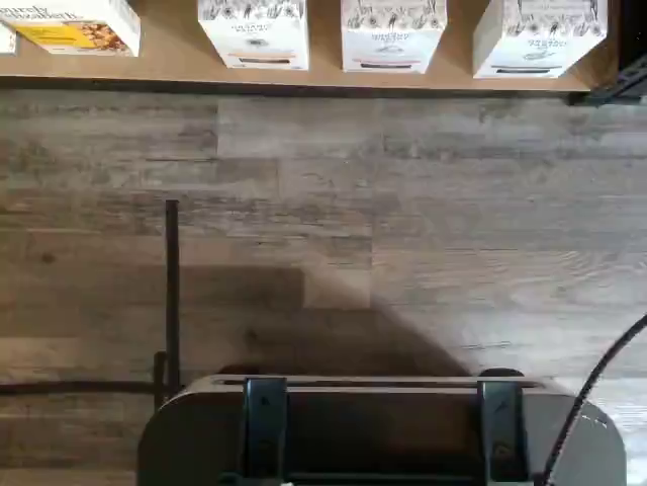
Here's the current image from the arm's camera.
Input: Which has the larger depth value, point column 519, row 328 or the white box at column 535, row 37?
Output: point column 519, row 328
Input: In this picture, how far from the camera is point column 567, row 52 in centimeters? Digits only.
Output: 75.9
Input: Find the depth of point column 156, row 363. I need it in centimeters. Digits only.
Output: 96.7
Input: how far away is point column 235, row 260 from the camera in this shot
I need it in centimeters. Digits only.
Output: 96.6
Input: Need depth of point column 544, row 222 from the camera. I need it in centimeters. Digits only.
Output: 95.4
